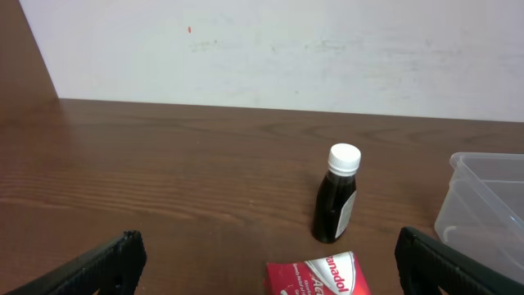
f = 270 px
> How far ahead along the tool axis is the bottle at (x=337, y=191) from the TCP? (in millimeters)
151 mm
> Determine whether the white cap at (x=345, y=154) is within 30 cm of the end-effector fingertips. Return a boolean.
true
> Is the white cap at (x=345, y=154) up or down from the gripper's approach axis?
down
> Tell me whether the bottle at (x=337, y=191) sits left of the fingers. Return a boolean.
false
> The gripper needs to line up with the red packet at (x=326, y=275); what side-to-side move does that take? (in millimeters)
54 mm right
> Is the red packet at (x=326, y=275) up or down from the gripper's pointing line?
down
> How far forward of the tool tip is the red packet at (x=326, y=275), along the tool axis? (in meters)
0.086 m
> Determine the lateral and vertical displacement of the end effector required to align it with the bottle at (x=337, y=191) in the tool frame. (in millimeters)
75 mm right, 85 mm down
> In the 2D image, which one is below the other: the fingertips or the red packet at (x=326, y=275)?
the red packet at (x=326, y=275)
